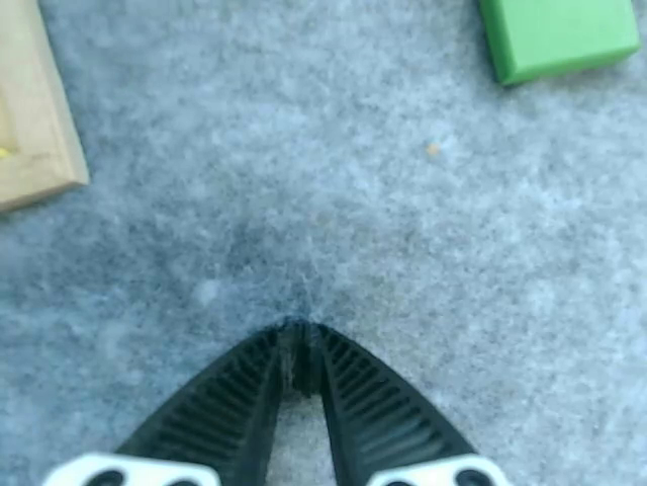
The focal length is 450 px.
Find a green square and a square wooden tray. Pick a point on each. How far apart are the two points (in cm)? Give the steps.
Green square: pixel (540, 37), depth ~ 12.3 cm
Square wooden tray: pixel (41, 154), depth ~ 11.1 cm
Offset across the image ~ 13.0 cm
Depth offset = 12.3 - 11.1 = 1.2 cm
Straight-line distance = sqrt(offset across the image**2 + depth offset**2) = sqrt(13.0**2 + 1.2**2) = 13.1 cm
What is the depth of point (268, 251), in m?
0.124
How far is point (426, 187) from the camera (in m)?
0.127
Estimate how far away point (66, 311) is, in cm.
11.8
